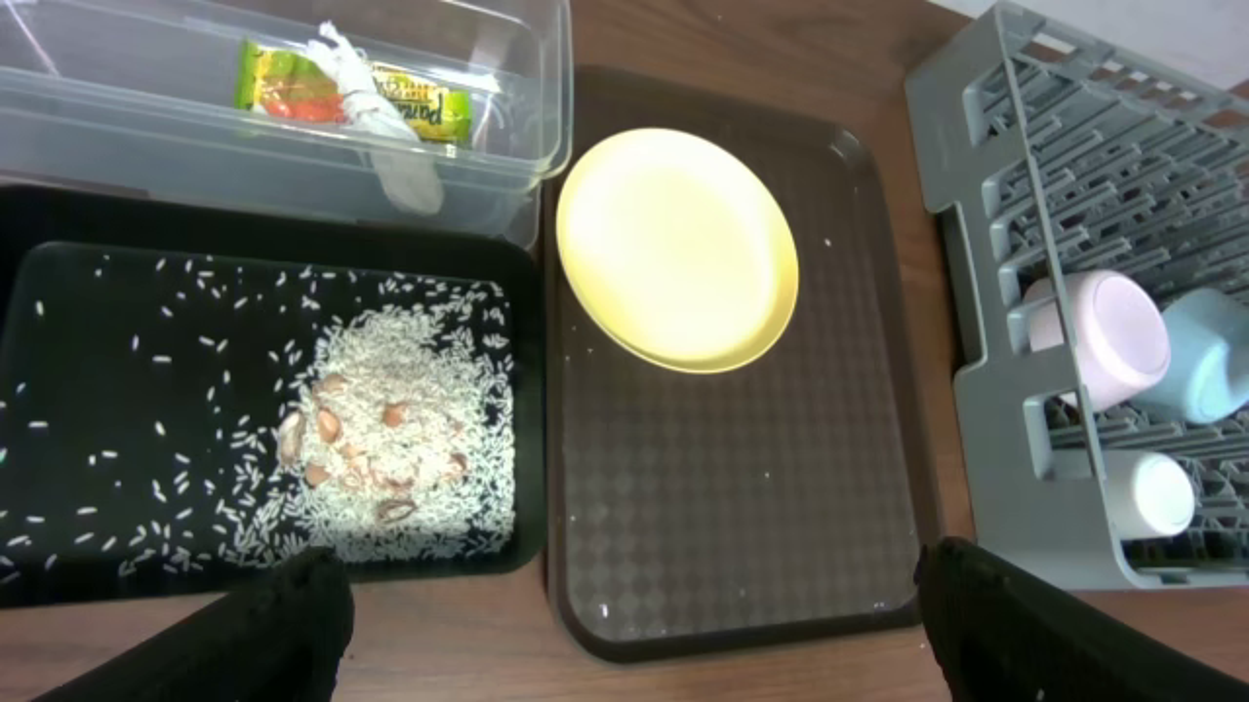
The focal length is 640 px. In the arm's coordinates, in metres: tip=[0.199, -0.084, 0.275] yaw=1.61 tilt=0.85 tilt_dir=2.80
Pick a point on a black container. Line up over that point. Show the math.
Black container: at (71, 221)
Spot straight below the gripper: (424, 563)
Error right in the image ≈ -0.188 m
Error up in the image ≈ 0.159 m
Image right, in the arm's axes = (cos(yaw), sin(yaw)) = (cos(1.61), sin(1.61)) = (-0.039, 0.999)
Image up, in the arm's axes = (-sin(yaw), cos(yaw)) = (-0.999, -0.039)
Move = error right × image right + error up × image up = -0.188 × (-0.039, 0.999) + 0.159 × (-0.999, -0.039) = (-0.152, -0.194) m
Target = tip + move = (0.199, -0.084) + (-0.152, -0.194) = (0.047, -0.278) m
Length of the move = √((-0.152)² + (-0.194)²) = 0.246 m
Lined up to begin with (within 0.02 m)? 0.246 ≥ 0.02, so no
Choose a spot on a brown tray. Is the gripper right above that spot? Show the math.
Brown tray: at (744, 496)
Spot straight below the gripper: (424, 563)
Error right in the image ≈ 0.201 m
Error up in the image ≈ 0.044 m
Image right, in the arm's axes = (cos(yaw), sin(yaw)) = (cos(1.61), sin(1.61)) = (-0.039, 0.999)
Image up, in the arm's axes = (-sin(yaw), cos(yaw)) = (-0.999, -0.039)
Move = error right × image right + error up × image up = 0.201 × (-0.039, 0.999) + 0.044 × (-0.999, -0.039) = (-0.052, 0.199) m
Target = tip + move = (0.199, -0.084) + (-0.052, 0.199) = (0.147, 0.115) m
Length of the move = √((-0.052)² + 0.199²) = 0.206 m
Lined up (within 0.02 m)? 0.206 ≥ 0.02, so no
